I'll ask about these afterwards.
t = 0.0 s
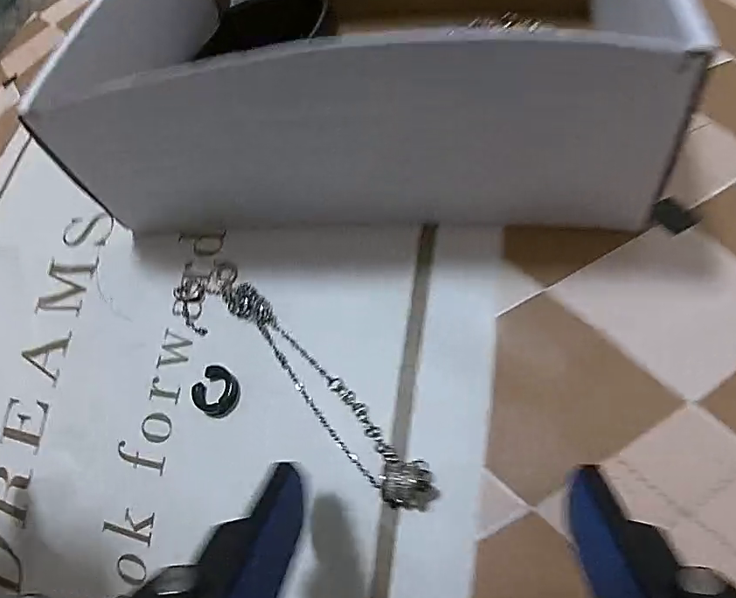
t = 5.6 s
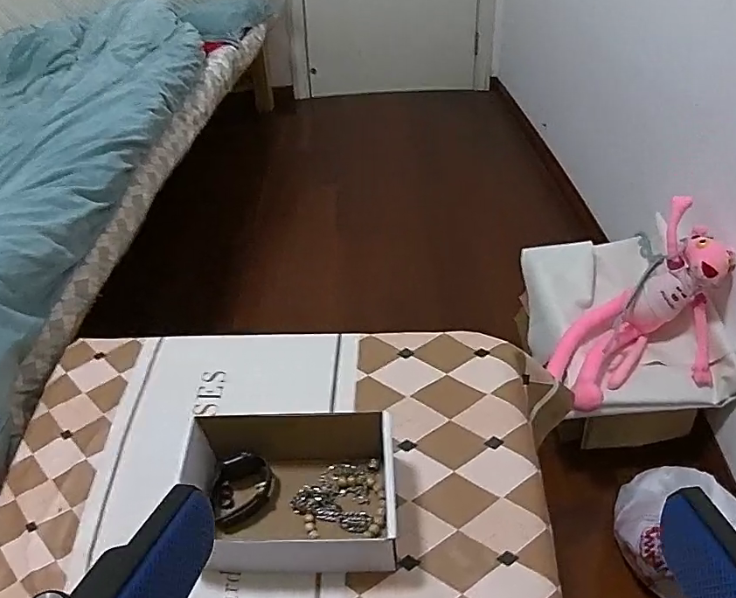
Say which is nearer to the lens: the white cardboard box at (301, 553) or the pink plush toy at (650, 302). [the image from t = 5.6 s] the white cardboard box
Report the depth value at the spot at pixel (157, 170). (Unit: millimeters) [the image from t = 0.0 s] about 152 millimetres
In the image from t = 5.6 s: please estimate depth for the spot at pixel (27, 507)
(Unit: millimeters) about 466 millimetres
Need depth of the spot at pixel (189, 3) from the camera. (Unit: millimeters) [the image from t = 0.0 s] about 201 millimetres
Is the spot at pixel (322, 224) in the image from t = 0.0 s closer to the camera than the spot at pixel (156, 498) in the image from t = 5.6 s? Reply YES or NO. YES
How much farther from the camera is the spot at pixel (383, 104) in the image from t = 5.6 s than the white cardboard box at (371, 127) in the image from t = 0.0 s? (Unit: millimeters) 2258 millimetres
